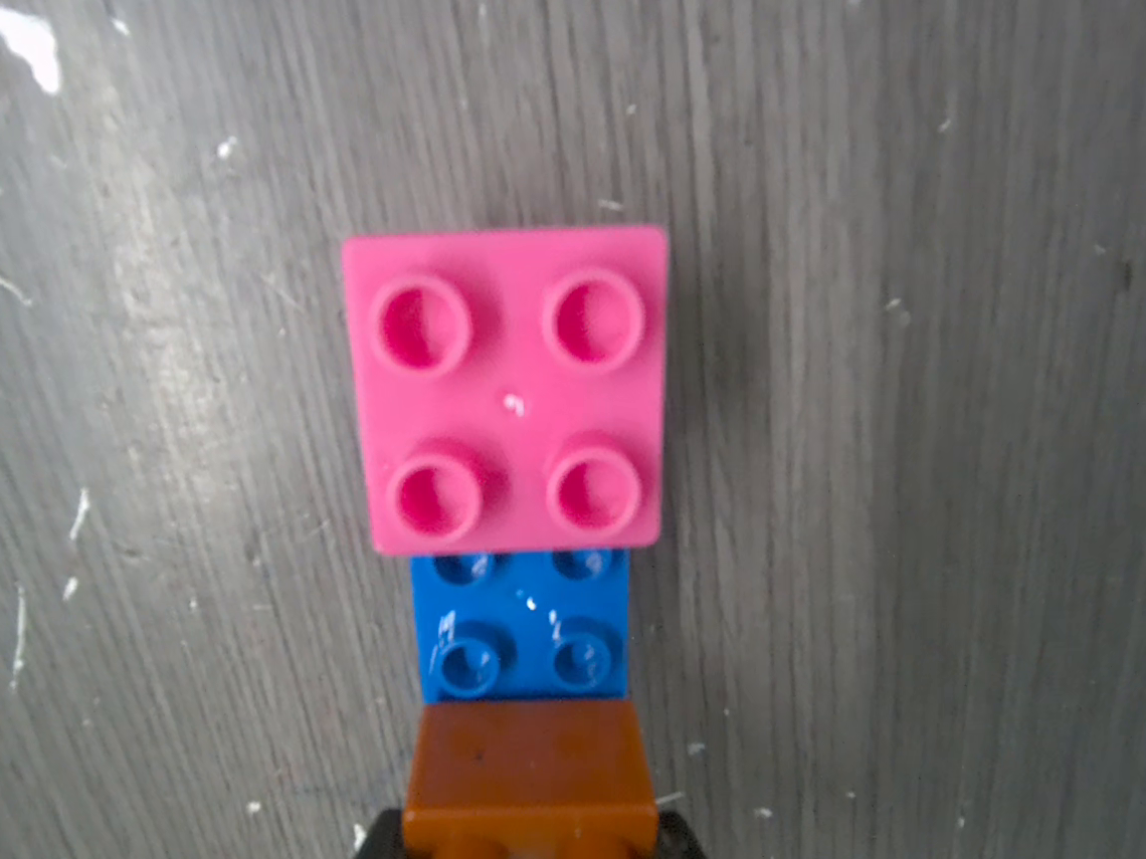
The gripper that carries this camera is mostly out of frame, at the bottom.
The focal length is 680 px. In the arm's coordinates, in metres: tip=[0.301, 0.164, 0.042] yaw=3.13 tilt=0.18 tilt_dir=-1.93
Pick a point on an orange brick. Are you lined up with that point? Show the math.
Orange brick: at (525, 753)
Going straight down, the gripper lands at: (561, 842)
Offset right in the image ≈ -0.005 m
Offset up in the image ≈ 0.017 m
Image right, in the arm's axes = (cos(yaw), sin(yaw)) = (cos(3.13), sin(3.13)) = (-1.000, 0.012)
Image up, in the arm's axes = (-sin(yaw), cos(yaw)) = (-0.012, -1.000)
Move = offset right · image right + offset up · image up = -0.005 · (-1.000, 0.012) + 0.017 · (-0.012, -1.000) = (0.005, -0.017) m
Goal = tip + move = (0.301, 0.164) + (0.005, -0.017) = (0.306, 0.147) m
Length of the move = √(0.005² + (-0.017)²) = 0.018 m
Lined up (within 0.02 m)? 0.018 < 0.02, so yes
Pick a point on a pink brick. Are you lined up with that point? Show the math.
Pink brick: at (505, 391)
Going straight down, the gripper lands at: (561, 842)
Offset right in the image ≈ -0.007 m
Offset up in the image ≈ 0.062 m
Image right, in the arm's axes = (cos(yaw), sin(yaw)) = (cos(3.13), sin(3.13)) = (-1.000, 0.012)
Image up, in the arm's axes = (-sin(yaw), cos(yaw)) = (-0.012, -1.000)
Move = offset right · image right + offset up · image up = -0.007 · (-1.000, 0.012) + 0.062 · (-0.012, -1.000) = (0.006, -0.062) m
Goal = tip + move = (0.301, 0.164) + (0.006, -0.062) = (0.307, 0.102) m
Length of the move = √(0.006² + (-0.062)²) = 0.062 m
Lined up (within 0.02 m)? 0.062 ≥ 0.02, so no
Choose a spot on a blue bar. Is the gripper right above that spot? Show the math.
Blue bar: at (520, 627)
Going straight down, the gripper lands at: (561, 842)
Offset right in the image ≈ -0.005 m
Offset up in the image ≈ 0.029 m
Image right, in the arm's axes = (cos(yaw), sin(yaw)) = (cos(3.13), sin(3.13)) = (-1.000, 0.012)
Image up, in the arm's axes = (-sin(yaw), cos(yaw)) = (-0.012, -1.000)
Move = offset right · image right + offset up · image up = -0.005 · (-1.000, 0.012) + 0.029 · (-0.012, -1.000) = (0.005, -0.029) m
Goal = tip + move = (0.301, 0.164) + (0.005, -0.029) = (0.306, 0.135) m
Length of the move = √(0.005² + (-0.029)²) = 0.029 m
Lined up (within 0.02 m)? 0.029 ≥ 0.02, so no
